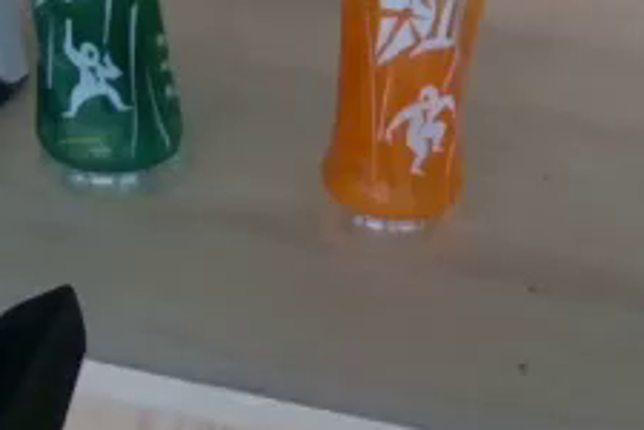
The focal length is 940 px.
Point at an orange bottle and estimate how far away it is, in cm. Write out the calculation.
Pixel: (407, 67)
Opposite edges: (340, 26), (477, 36)
Span in the image = sqrt((477 - 340)**2 + (36 - 26)**2) = 137 px
Physical span ~ 5.6 cm
Depth = focal length * physical span / span in the image = 940 * 5.6 / 137 = 38.4 cm
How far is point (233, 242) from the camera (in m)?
0.451
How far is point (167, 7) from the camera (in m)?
0.623
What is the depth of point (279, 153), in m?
0.508
